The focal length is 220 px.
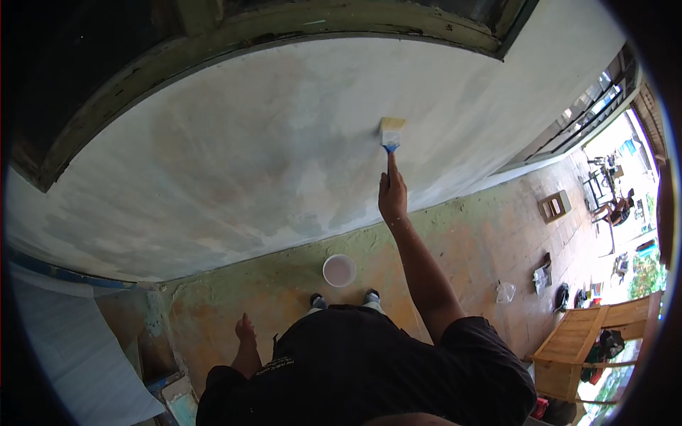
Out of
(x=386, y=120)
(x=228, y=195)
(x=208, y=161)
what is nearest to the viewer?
(x=208, y=161)

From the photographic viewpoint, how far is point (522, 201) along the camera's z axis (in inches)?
73.18

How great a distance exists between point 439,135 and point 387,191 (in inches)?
10.73

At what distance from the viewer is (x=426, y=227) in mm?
1629

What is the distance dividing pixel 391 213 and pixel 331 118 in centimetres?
24.4

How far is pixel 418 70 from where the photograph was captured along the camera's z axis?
31.4cm

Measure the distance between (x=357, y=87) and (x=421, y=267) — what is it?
1.210 ft

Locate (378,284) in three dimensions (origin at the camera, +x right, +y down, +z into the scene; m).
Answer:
(0.266, 0.495, 1.486)

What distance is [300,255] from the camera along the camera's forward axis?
1492mm

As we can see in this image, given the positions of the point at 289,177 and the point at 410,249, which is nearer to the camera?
the point at 410,249

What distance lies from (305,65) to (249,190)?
1.239 ft

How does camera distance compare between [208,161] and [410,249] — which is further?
[410,249]

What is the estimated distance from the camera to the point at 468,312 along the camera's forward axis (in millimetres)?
1533

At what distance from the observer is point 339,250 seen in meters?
1.537

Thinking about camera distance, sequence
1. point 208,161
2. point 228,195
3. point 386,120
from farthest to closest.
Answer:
point 228,195
point 386,120
point 208,161

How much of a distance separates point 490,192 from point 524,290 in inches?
44.45

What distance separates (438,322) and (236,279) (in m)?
1.381

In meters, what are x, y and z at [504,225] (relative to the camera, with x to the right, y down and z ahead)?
(1.646, 0.107, 1.753)

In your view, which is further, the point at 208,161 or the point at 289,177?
the point at 289,177

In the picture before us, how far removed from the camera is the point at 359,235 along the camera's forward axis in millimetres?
1591

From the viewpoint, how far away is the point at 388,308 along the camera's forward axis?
1430mm

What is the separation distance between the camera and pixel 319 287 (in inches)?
54.51

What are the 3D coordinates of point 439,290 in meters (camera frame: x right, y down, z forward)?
(0.194, 0.150, 0.383)
